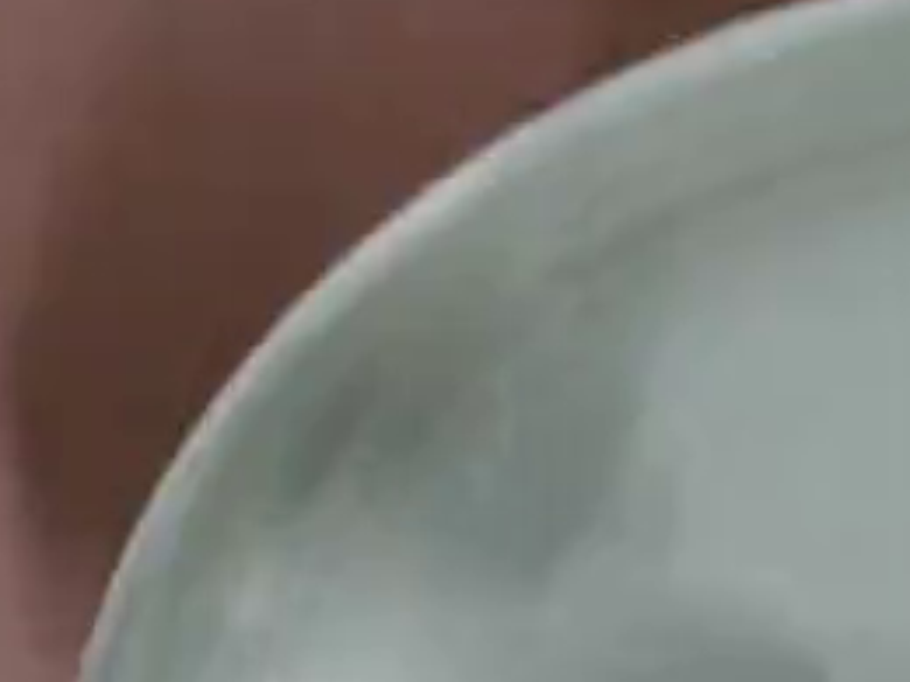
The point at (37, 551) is 0 millimeters above the table.
